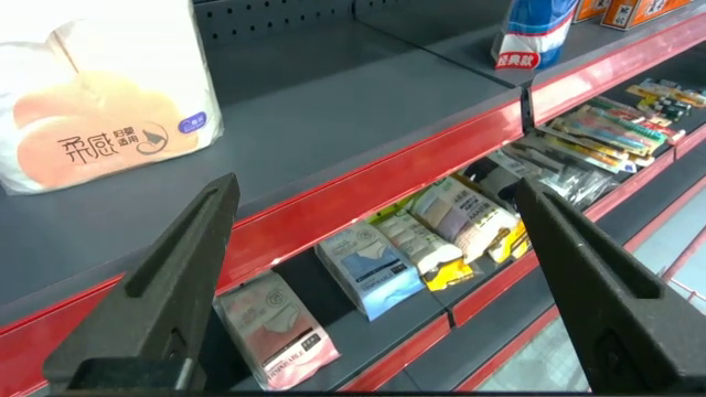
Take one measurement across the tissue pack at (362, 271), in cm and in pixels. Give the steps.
True size ≈ 12.6 cm
Opposite edges: (342, 287), (395, 247)
Size in the image = sqrt((395 - 342)^2 + (287 - 247)^2) = 66 px
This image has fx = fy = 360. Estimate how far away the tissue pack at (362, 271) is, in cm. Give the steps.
Depth = focal length * true size / size in the image = 360 * 12.6 / 66 = 68.7 cm
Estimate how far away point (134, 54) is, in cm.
23.6
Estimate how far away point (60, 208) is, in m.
0.254
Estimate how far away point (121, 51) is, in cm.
23.1
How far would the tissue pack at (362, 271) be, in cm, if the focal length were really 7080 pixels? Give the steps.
Depth = focal length * true size / size in the image = 7080 * 12.6 / 66 = 1351.6 cm
